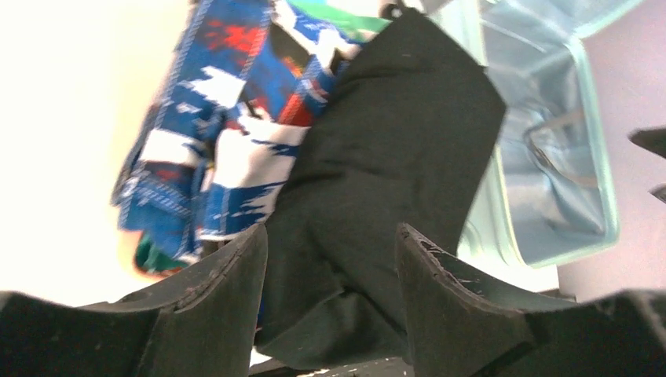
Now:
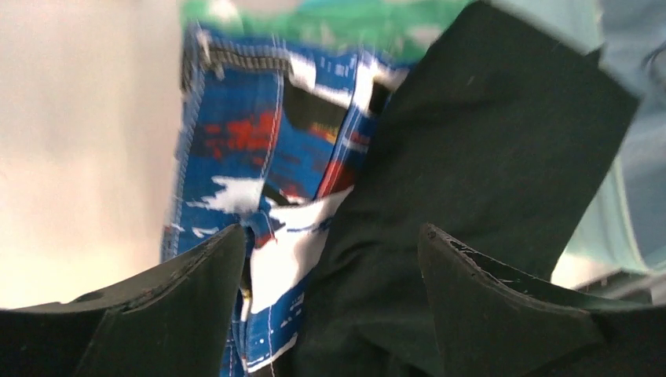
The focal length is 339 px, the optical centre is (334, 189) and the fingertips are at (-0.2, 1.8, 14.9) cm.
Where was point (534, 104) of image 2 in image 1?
[446, 83]
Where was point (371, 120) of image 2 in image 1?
[330, 78]
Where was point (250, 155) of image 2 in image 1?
[237, 54]
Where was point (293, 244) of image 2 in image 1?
[251, 151]
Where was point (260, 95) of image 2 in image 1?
[253, 12]
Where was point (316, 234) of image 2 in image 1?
[271, 153]
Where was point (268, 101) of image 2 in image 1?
[257, 19]
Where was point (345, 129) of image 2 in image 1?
[308, 72]
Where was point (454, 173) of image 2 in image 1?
[395, 117]
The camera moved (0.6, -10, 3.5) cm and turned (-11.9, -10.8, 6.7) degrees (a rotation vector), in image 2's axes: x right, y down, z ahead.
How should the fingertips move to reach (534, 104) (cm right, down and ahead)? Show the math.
Same point in image 1: (446, 83)
Lens distortion: small
Corrected for the turn = (446, 83) rotated by (11.9, 10.8, -6.7) degrees = (518, -35)
Parallax in y = -35 - 104 = -139 px
Pixels from centre = -35 - 189 = -224 px
Depth = (focal length * move down - pixels from centre * move ahead) / parallax = (339 * (-10) - (-224) * 3.5) / (-139) = (-3390 - (-784)) / (-139) = -2606 / (-139) = 18.7 cm
Right of the camera = (x - centre x) * depth / focal length = (534 - 334) * 18.7 / 339 = 11.0 cm
Down from the camera = (y - centre y) * depth / focal length = (104 - 189) * 18.7 / 339 = -4.7 cm
From the fingertips = (right, down, depth) - fingertips = (11.0, -4.7, 18.7) - (-0.2, 1.8, 14.9) = (11.2, -6.5, 3.8) cm
Would closing now pinch that exact spot? no
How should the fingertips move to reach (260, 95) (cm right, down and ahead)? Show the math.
Same point in image 1: (253, 12)
Lens distortion: small
Corrected for the turn = (253, 12) rotated by (11.9, 10.8, -6.7) degrees = (285, -73)
Parallax in y = -73 - 95 = -168 px
Pixels from centre = -73 - 189 = -262 px
Depth = (focal length * move down - pixels from centre * move ahead) / parallax = (339 * (-10) - (-262) * 3.5) / (-168) = (-3390 - (-917)) / (-168) = -2473 / (-168) = 14.7 cm
Right of the camera = (x - centre x) * depth / focal length = (260 - 334) * 14.7 / 339 = -3.2 cm
Down from the camera = (y - centre y) * depth / focal length = (95 - 189) * 14.7 / 339 = -4.1 cm
From the fingertips = (right, down, depth) - fingertips = (-3.2, -4.1, 14.7) - (-0.2, 1.8, 14.9) = (-3.0, -5.9, -0.2) cm
Would closing now pinch that exact spot? no
